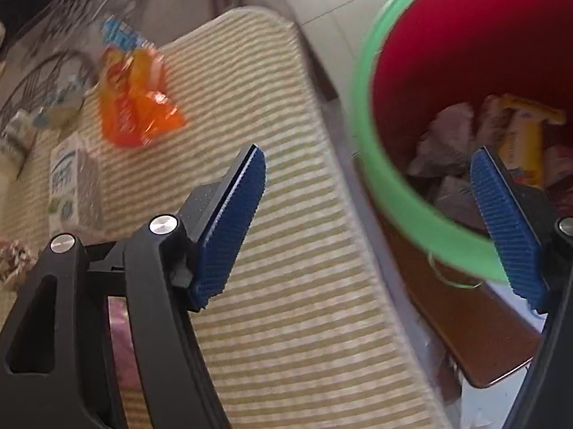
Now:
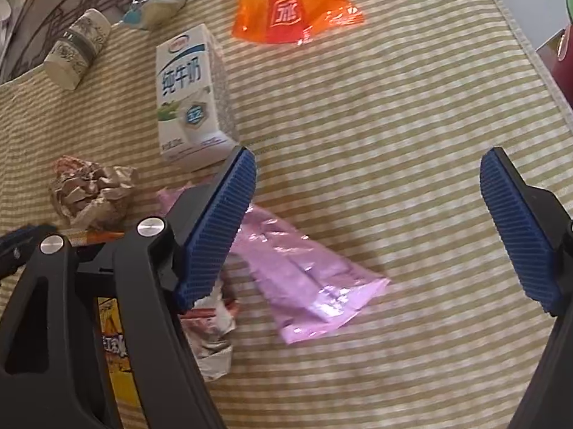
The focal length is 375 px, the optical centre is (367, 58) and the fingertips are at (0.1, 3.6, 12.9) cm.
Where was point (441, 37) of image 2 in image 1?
[243, 138]
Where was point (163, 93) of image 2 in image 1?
[52, 191]
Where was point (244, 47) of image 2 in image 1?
[110, 148]
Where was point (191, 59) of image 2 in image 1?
[67, 164]
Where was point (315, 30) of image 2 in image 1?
[152, 134]
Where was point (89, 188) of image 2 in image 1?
[13, 262]
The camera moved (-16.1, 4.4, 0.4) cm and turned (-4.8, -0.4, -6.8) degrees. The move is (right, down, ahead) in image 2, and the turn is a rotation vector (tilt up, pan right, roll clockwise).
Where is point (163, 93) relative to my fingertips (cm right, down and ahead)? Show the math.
Match in image 1: (52, 191)
Lens distortion: too large to triangulate
Depth ≈ 25.9 cm
Right of the camera ≈ -15.9 cm
Down from the camera ≈ 2.7 cm
From the fingertips = (right, down, depth) − fingertips = (-15.9, 2.7, 25.9) − (0.1, 3.6, 12.9) = (-16.0, -0.9, 13.0) cm
Would the fingertips close on that exact spot? no
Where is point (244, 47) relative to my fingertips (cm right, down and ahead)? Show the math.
Match in image 1: (110, 148)
Lens distortion: too large to triangulate
Depth ≈ 31.8 cm
Right of the camera ≈ -10.8 cm
Down from the camera ≈ -1.1 cm
From the fingertips = (right, down, depth) − fingertips = (-10.8, -1.1, 31.8) − (0.1, 3.6, 12.9) = (-10.9, -4.7, 18.9) cm
Would the fingertips close on that exact spot? no
